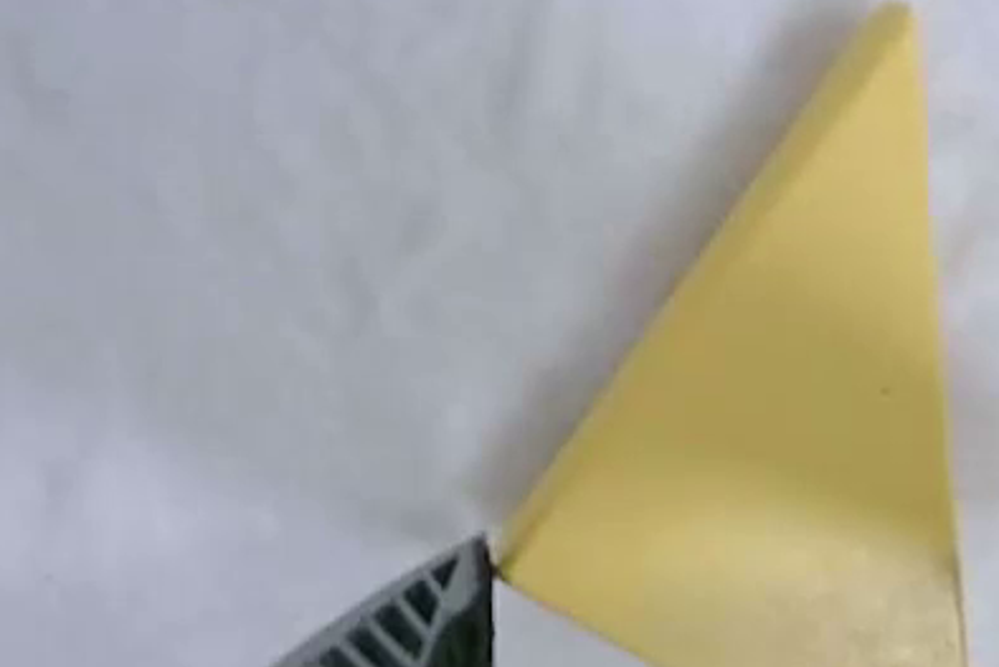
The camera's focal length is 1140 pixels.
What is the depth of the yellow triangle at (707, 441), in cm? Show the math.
Real span ≈ 4.0 cm
Opposite edges: (562, 454), (944, 422)
Span in the image = sqrt((944 - 562)^2 + (454 - 422)^2) = 383 px
Depth = focal length * real span / span in the image = 1140 * 4.0 / 383 = 11.9 cm
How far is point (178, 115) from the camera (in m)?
0.114
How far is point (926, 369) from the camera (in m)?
0.118
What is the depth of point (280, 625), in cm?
13.2
